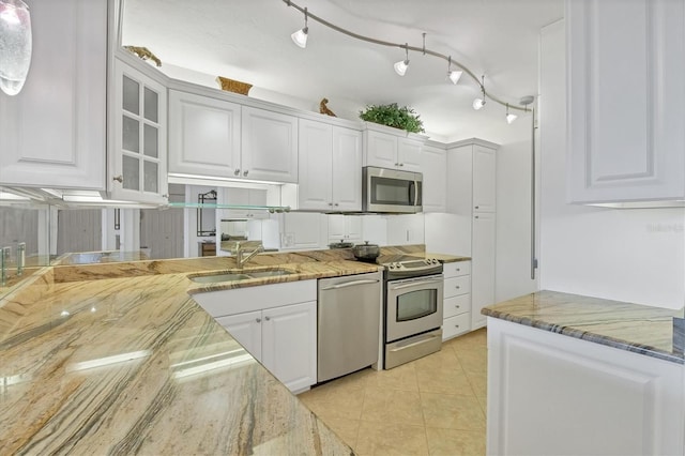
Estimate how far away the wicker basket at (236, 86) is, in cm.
238.5
